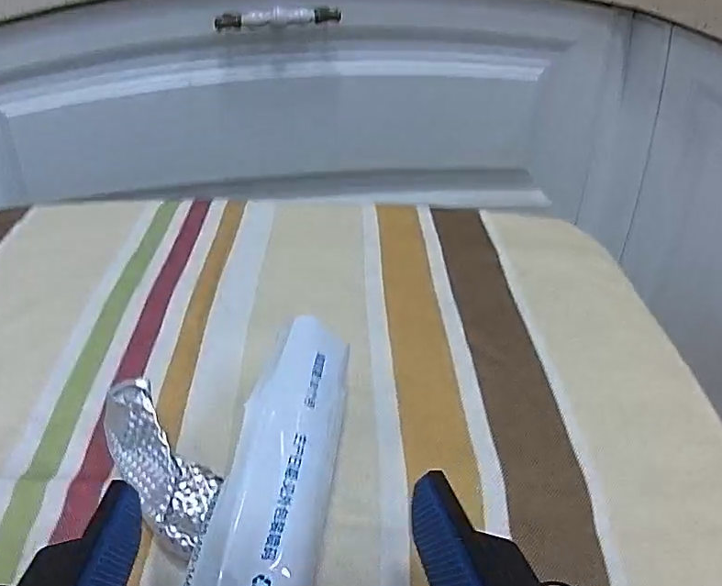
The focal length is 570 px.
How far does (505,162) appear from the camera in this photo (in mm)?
649

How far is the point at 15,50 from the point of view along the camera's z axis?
449mm

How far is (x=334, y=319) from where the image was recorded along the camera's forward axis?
23.8 centimetres

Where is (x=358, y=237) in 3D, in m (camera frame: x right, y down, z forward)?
(-0.001, -0.029, 0.297)

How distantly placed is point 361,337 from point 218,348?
0.189 feet

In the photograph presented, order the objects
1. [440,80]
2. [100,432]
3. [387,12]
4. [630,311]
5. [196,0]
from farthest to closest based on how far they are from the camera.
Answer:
[440,80], [387,12], [196,0], [630,311], [100,432]

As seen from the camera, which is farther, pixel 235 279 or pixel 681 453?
pixel 235 279

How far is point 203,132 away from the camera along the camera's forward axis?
546 mm

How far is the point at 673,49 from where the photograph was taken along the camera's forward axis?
1.676ft

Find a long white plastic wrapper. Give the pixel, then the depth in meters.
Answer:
[261,542], 0.117 meters

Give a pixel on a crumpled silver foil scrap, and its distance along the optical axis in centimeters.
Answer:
[157, 468], 15.1 centimeters

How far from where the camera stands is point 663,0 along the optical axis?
1.585 ft

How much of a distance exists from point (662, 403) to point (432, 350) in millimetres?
100

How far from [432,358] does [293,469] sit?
97mm

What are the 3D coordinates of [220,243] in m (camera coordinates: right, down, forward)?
(-0.073, -0.027, 0.288)

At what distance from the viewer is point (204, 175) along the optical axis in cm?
57.1

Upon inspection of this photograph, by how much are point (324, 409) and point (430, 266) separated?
0.444 ft

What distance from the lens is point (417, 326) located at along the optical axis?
0.777 feet
